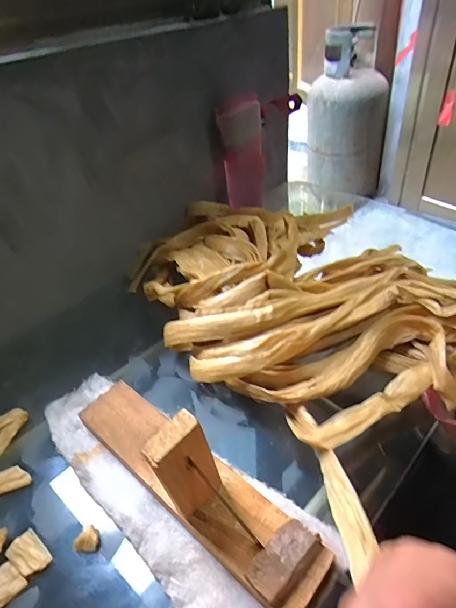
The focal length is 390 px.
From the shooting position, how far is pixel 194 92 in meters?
0.607

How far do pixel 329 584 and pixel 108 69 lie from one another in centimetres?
61.5

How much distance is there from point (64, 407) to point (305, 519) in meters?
0.288

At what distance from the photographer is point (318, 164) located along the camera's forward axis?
5.677 ft

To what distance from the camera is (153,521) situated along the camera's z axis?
34.6cm

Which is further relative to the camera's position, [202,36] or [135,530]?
[202,36]

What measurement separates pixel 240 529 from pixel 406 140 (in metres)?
1.761

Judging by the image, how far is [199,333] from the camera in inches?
17.48

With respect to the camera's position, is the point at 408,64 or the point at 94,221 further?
the point at 408,64

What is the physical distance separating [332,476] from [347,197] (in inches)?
64.09

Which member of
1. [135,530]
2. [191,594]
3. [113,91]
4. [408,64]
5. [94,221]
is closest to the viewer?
[191,594]

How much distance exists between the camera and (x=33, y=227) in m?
0.526

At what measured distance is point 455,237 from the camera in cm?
145.2

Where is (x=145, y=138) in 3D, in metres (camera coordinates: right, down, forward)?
(-0.128, -0.258, 0.610)

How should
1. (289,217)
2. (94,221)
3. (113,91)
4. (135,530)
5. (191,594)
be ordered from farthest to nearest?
(289,217), (94,221), (113,91), (135,530), (191,594)

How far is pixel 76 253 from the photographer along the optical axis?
23.02 inches

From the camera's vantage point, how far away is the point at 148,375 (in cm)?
48.7

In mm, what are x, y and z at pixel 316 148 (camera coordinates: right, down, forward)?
(385, -671, 1690)

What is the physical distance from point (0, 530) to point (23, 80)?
474 mm

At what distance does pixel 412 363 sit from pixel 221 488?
9.53 inches

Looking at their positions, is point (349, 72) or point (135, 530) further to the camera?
point (349, 72)

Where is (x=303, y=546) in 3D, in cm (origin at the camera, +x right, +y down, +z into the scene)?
(5.7, 18.3, 29.4)

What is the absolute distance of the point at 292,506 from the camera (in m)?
0.346
